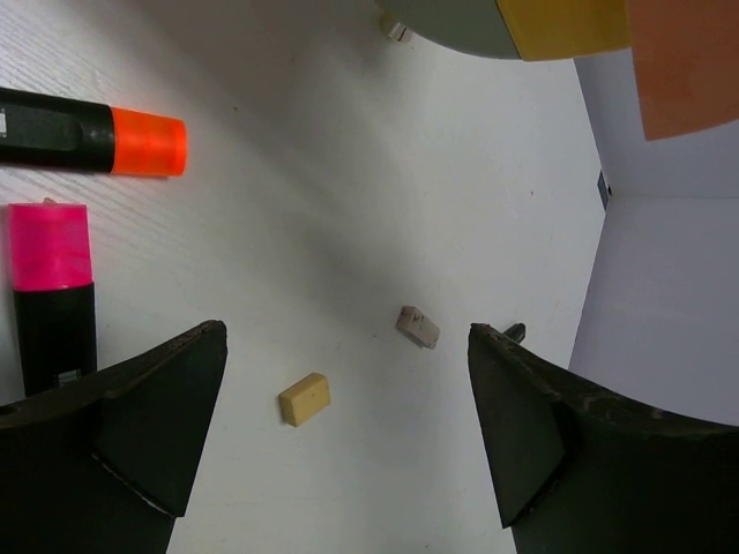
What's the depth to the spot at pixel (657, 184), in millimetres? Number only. 871
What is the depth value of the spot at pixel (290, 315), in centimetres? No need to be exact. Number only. 29
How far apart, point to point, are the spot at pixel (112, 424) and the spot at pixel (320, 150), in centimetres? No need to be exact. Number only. 23
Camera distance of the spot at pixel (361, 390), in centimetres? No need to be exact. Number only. 36
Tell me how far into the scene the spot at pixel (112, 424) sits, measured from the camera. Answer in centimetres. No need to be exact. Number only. 8
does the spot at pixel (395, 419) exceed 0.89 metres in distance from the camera no
